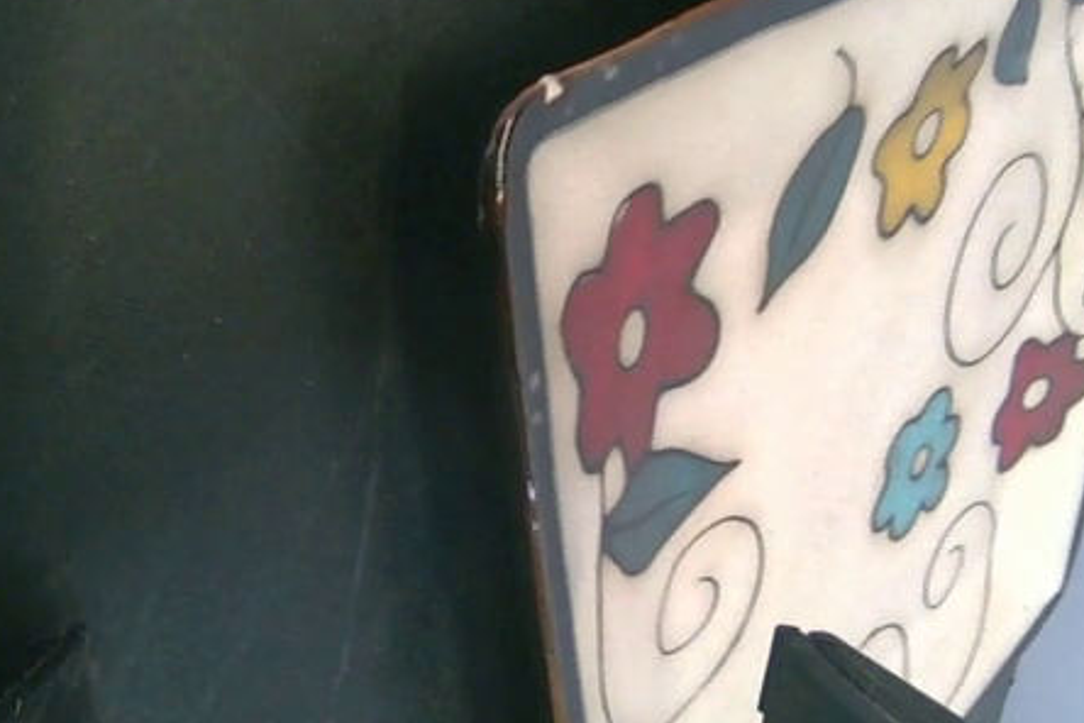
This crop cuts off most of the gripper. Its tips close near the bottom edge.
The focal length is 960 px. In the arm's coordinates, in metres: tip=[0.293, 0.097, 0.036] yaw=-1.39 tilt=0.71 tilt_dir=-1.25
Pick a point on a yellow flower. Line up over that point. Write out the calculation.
Yellow flower: at (919, 145)
Spot straight below the gripper: (291, 576)
Offset right in the picture ~ 0.121 m
Offset up in the picture ~ 0.041 m
Picture right, in the arm's axes = (cos(yaw), sin(yaw)) = (cos(-1.39), sin(-1.39)) = (0.180, -0.984)
Picture up, in the arm's axes = (-sin(yaw), cos(yaw)) = (0.984, 0.180)
Move = offset right * picture right + offset up * picture up = 0.121 * (0.180, -0.984) + 0.041 * (0.984, 0.180) = (0.062, -0.112) m
New position = tip + move = (0.293, 0.097) + (0.062, -0.112) = (0.355, -0.015) m
Distance to move = sqrt(0.062**2 + (-0.112)**2) = 0.128 m
Lined up already (within 0.02 m)? 0.128 >= 0.02, so no
